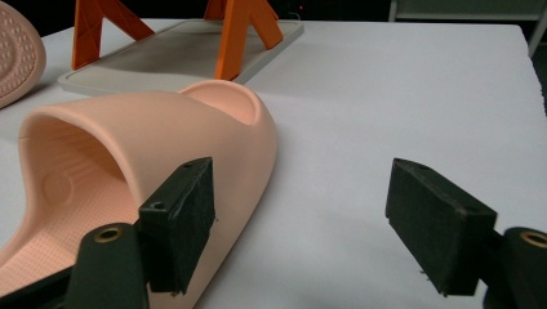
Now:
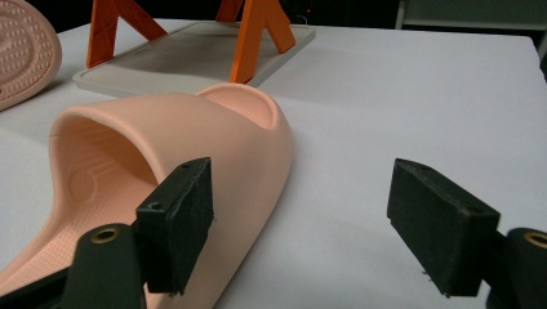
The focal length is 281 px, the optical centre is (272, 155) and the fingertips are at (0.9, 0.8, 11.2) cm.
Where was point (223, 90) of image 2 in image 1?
[206, 87]
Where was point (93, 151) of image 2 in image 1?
[68, 152]
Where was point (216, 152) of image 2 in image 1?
[195, 150]
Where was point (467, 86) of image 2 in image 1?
[457, 77]
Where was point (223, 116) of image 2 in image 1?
[203, 113]
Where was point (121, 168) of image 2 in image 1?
[100, 169]
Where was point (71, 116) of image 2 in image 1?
[40, 116]
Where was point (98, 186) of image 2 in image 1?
[75, 188]
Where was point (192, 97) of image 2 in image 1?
[172, 94]
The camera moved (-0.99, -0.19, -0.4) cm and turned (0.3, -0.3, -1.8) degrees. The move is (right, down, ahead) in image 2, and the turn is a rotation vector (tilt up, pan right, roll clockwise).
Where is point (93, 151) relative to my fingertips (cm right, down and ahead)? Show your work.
In image 1: (68, 152)
Lens distortion: small
Without the rotation = (68, 152) rotated by (-0.3, 0.3, 1.8) degrees = (70, 147)
Shift in x = 70 - 93 = -23 px
Pixels from centre = 70 - 272 = -202 px
Depth = (focal length * move right - pixels from centre * move ahead) / shift = (281 * (-0.99) - (-202) * (-0.4)) / (-23) = (-278.19 - 80.8) / (-23) = -358.99 / (-23) = 15.6 cm
Right of the camera ~ -10.1 cm
Down from the camera ~ -0.2 cm
From the fingertips = (right, down, depth) - fingertips = (-10.1, -0.2, 15.6) - (0.9, 0.8, 11.2) = (-11.0, -1.0, 4.4) cm
Between the fingers? no
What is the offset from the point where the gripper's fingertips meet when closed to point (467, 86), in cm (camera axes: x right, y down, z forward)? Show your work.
In image 1: (457, 77)
Lens distortion: small
Without the rotation = (457, 77) rotated by (-0.3, 0.3, 1.8) degrees = (461, 84)
Shift in x = 461 - 467 = -6 px, too small to triangulate
Depth ~ 27.5 cm
Right of the camera ~ 19.3 cm
Down from the camera ~ -6.8 cm
From the fingertips = (right, down, depth) - fingertips = (19.3, -6.8, 27.5) - (0.9, 0.8, 11.2) = (18.4, -7.6, 16.3) cm
Between the fingers? no
